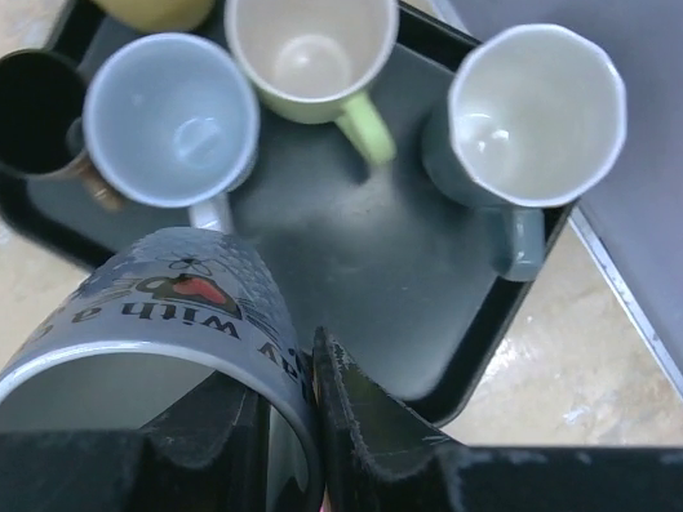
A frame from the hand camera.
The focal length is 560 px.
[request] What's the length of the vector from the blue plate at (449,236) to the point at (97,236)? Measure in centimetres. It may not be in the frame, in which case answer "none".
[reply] none
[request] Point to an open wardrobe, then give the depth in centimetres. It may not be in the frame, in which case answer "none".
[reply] none
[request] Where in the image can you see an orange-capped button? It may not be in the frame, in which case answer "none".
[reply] none
[request] Where in the image do you see a grey printed mug, and how far from the camera (in centimetres)? It may not be in the frame, in which case answer "none".
[reply] (172,323), 10.2 cm
[request] Give the pixel coordinates of the black tray. It may not be in the frame, in which case answer "none".
[reply] (387,279)
